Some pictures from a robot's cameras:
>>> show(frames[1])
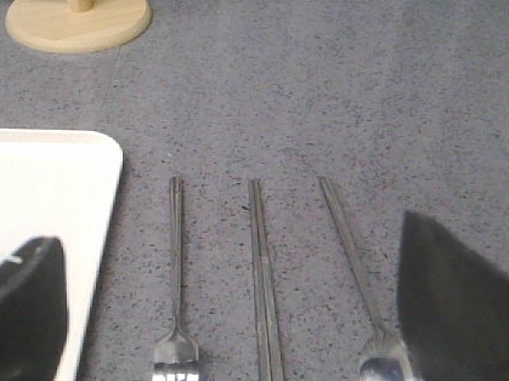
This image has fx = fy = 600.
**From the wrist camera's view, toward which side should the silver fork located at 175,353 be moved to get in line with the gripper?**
right

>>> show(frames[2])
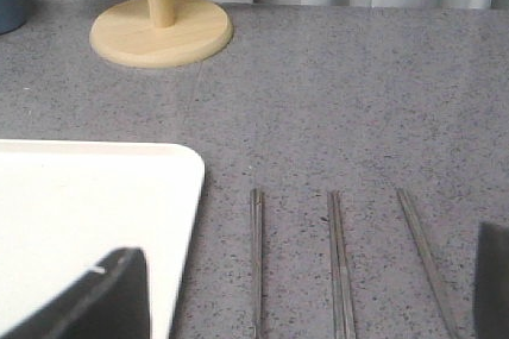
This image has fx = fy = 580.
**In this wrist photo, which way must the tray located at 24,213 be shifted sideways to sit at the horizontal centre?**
right

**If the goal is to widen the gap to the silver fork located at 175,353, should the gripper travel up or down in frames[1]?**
up

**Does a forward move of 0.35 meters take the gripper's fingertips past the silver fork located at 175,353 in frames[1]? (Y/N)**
Y

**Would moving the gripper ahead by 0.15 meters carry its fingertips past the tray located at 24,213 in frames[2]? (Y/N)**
N

